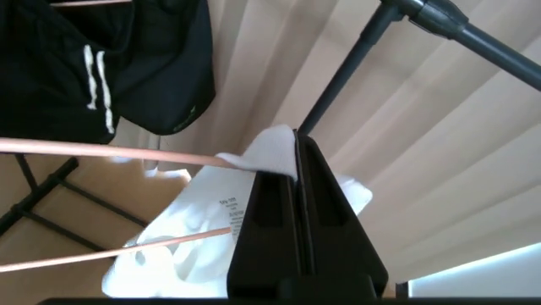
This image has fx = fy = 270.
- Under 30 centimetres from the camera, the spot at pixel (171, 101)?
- no
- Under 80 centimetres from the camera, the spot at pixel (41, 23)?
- yes
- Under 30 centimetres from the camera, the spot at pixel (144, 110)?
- no
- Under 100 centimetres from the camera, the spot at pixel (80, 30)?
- yes
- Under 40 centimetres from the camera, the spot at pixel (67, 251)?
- no
